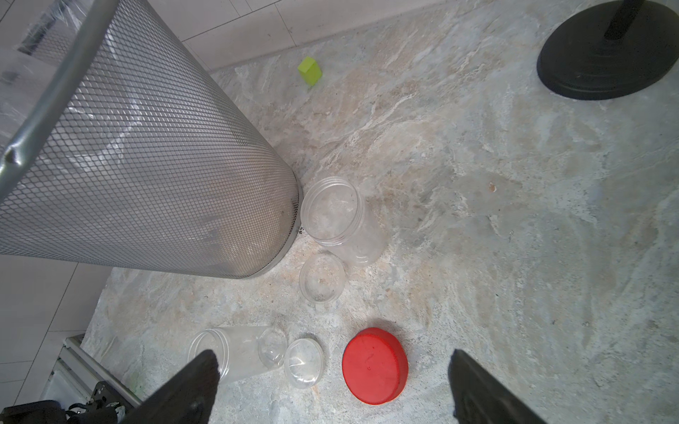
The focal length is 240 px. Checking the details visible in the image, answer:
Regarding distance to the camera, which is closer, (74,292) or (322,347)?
(322,347)

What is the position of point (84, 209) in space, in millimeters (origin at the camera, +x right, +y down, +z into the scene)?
(-174, -10, 169)

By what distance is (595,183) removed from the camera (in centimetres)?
24.4

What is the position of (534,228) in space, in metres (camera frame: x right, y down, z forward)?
(0.221, 0.003, 0.254)

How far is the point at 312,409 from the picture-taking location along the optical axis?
0.298 metres

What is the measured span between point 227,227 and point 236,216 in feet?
0.050

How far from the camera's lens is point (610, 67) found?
25.3cm

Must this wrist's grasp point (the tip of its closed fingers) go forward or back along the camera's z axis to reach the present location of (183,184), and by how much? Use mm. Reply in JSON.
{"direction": "forward", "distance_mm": 117}

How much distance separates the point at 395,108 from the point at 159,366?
1.904 feet

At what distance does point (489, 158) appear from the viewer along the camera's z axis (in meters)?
0.294

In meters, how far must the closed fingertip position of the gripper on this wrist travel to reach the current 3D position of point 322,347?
0.242

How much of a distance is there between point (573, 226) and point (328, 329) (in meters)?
0.290

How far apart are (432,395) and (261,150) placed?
32.8 cm

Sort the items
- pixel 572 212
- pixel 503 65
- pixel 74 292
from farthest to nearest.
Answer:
1. pixel 74 292
2. pixel 503 65
3. pixel 572 212

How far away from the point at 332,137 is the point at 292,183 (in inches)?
4.33

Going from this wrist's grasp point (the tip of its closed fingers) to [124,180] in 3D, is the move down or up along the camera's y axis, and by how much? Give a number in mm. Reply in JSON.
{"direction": "up", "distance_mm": 82}

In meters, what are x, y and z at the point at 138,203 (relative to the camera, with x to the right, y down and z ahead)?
(-0.154, -0.016, 0.192)

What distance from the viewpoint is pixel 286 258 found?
0.381 metres

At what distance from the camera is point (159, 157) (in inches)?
7.41

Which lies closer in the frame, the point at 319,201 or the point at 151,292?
the point at 319,201

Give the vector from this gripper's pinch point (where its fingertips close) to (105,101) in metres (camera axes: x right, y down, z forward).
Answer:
(-0.143, -0.124, 0.056)

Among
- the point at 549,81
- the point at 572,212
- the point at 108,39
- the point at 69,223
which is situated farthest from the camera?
the point at 549,81

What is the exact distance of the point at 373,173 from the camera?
35.7cm

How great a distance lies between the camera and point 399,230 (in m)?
0.316

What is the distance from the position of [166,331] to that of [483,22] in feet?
2.338

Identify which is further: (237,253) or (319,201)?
(237,253)

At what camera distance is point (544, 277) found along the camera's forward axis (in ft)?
0.785
